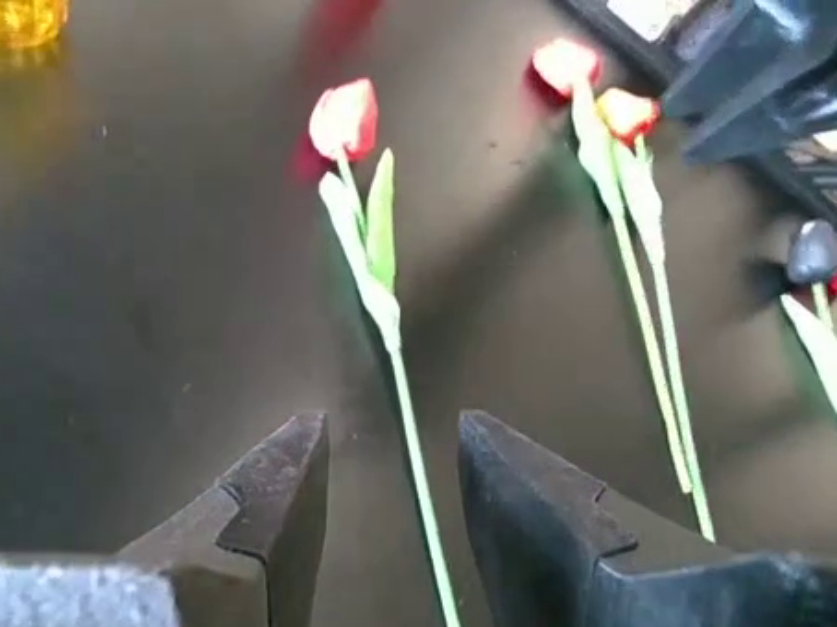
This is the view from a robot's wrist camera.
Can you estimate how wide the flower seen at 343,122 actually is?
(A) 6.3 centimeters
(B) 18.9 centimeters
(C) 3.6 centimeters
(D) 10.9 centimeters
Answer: (C) 3.6 centimeters
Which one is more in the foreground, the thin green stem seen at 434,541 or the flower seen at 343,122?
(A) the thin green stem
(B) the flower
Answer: (A) the thin green stem
